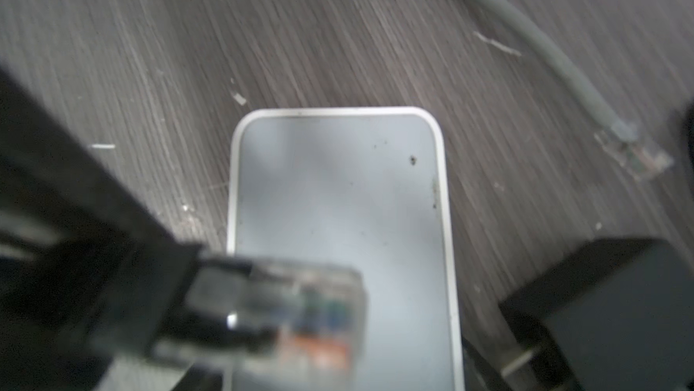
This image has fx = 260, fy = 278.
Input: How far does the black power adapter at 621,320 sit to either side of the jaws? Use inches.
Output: right: 3.1 in
